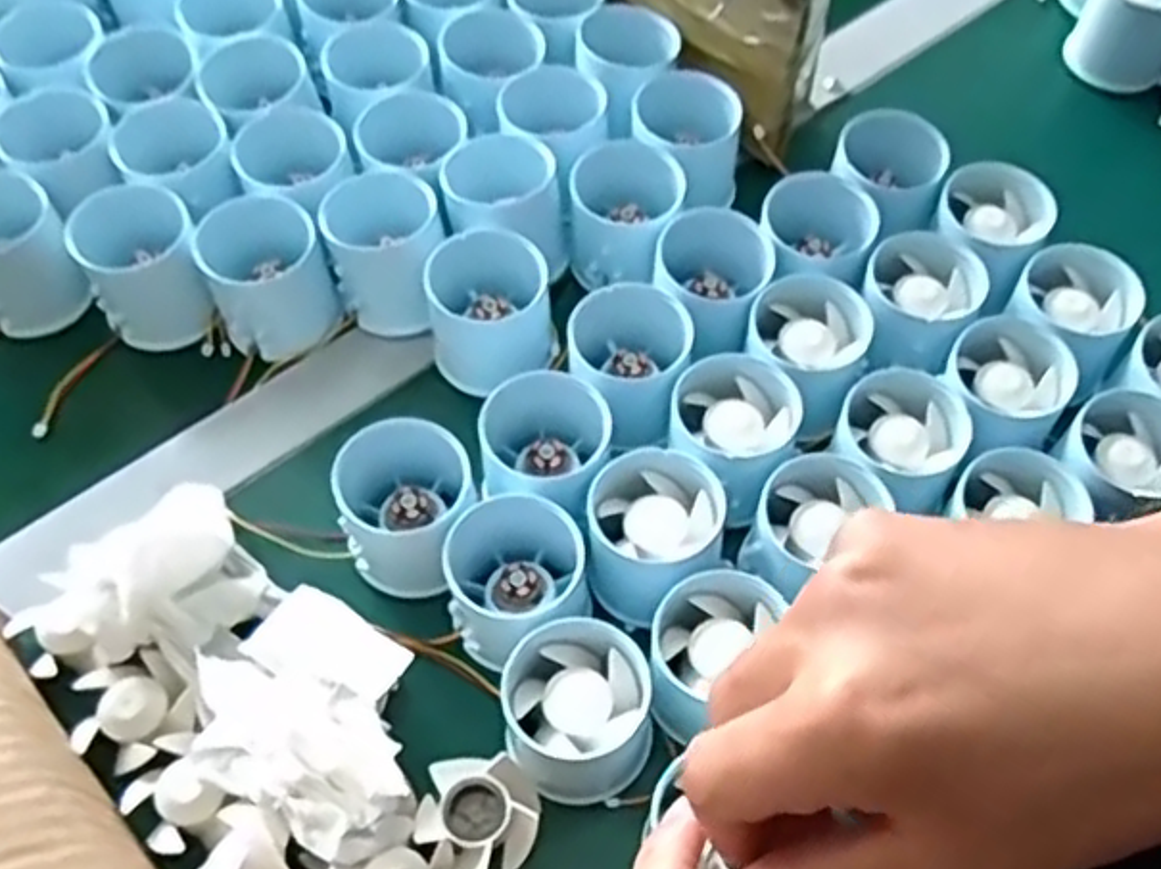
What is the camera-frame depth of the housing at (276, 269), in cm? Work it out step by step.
Opposite edges: (234, 198), (303, 353)
Real size parallel to the image plane: about 7.7 cm
Size in pixels = sqrt((303 - 234)^2 + (353 - 198)^2) = 170 px
Focal length: about 1080 px
Depth = focal length * real size / size in pixels = 1080 * 7.7 / 170 = 48.9 cm
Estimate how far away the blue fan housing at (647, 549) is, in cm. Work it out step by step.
Opposite edges: (647, 446), (646, 629)
Real size parallel to the image plane: about 7.1 cm
Size in pixels = sqrt((647 - 646)^2 + (629 - 446)^2) = 183 px
Depth = focal length * real size / size in pixels = 1080 * 7.1 / 183 = 41.9 cm
